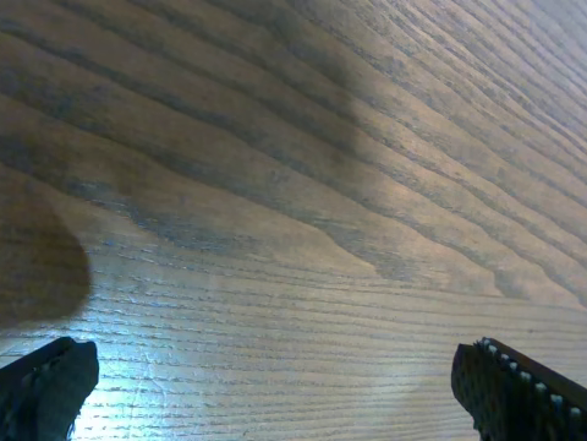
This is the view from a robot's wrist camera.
Guess how far the surface at (107, 200) is from the lens. (in centimeters)

approximately 10.6 cm

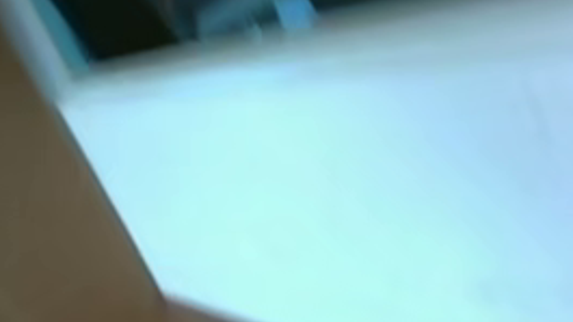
Guess how far the surface at (148, 186) is from the lens. (in centimeters)

approximately 94.4 cm

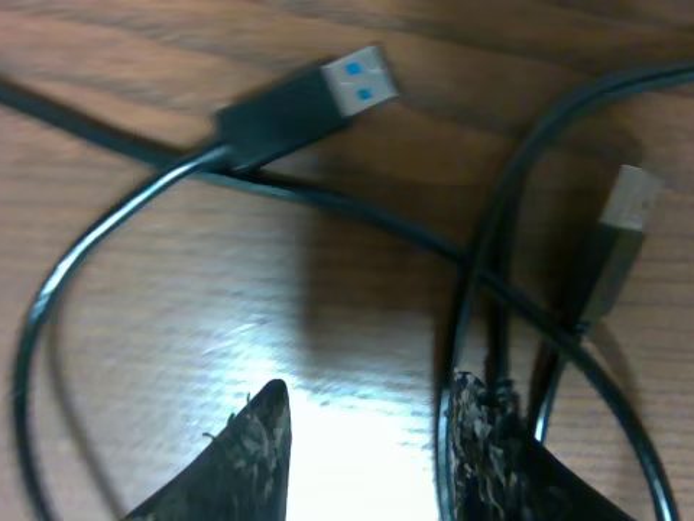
Guess how far the surface at (600, 200) is from the lens. (in centimeters)

approximately 10.9 cm

